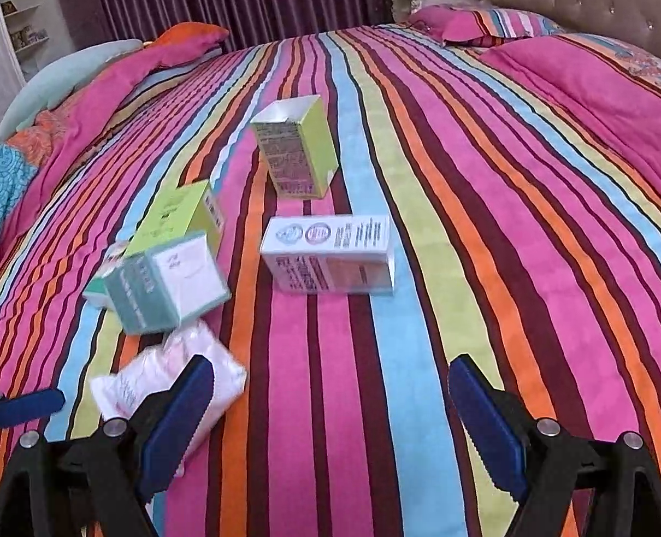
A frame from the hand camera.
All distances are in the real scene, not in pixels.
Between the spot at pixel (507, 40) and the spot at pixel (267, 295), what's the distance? approximately 90.4 centimetres
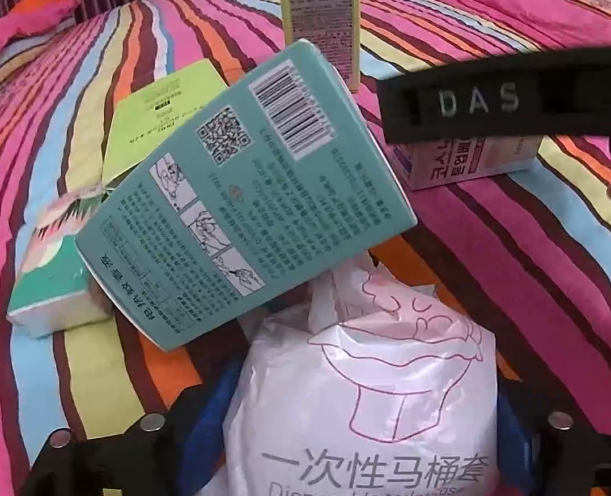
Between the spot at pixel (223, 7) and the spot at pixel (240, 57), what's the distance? approximately 31.1 centimetres
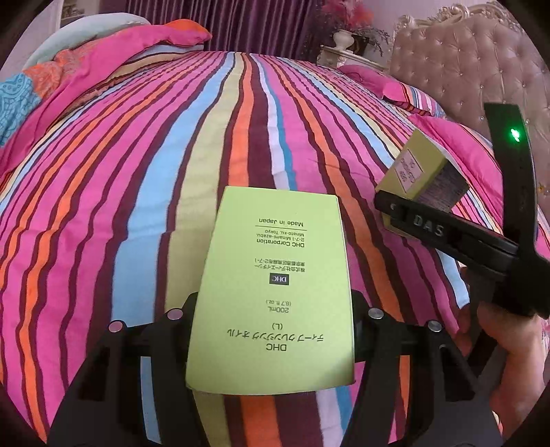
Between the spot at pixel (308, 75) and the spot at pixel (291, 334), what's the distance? approximately 74.7 centimetres
